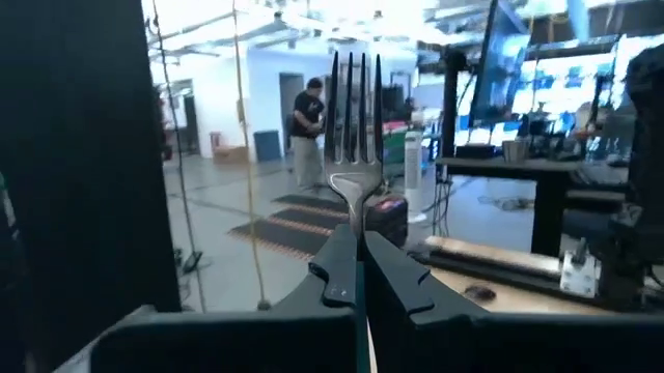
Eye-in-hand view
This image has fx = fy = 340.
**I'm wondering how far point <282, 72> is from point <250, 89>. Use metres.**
0.57

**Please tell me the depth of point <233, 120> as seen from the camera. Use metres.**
5.13

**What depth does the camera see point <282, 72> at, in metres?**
5.24

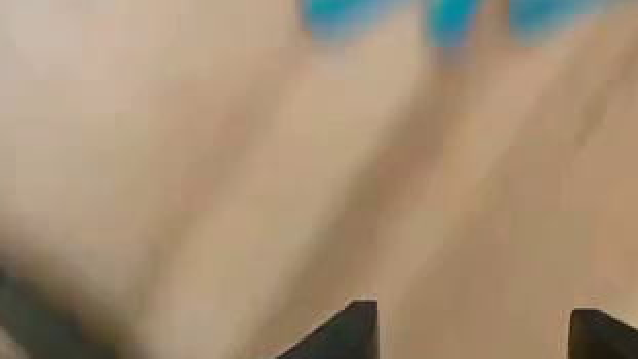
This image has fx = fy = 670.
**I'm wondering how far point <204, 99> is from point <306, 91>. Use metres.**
0.04

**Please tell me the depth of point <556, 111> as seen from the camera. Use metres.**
0.27

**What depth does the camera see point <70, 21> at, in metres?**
0.23

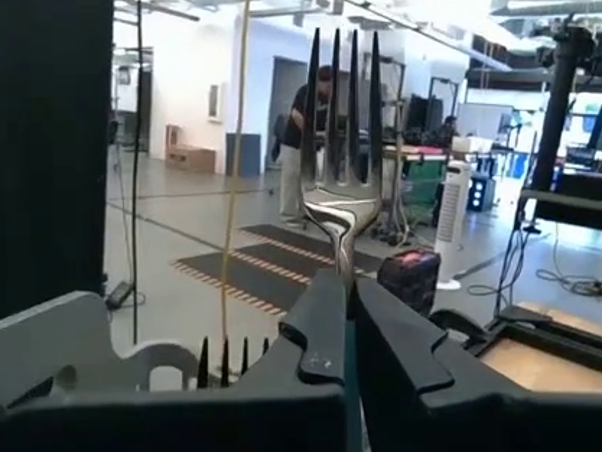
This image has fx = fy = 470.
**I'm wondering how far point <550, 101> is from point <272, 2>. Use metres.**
4.63

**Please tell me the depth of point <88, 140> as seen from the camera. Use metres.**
1.19

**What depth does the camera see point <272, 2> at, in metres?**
5.11

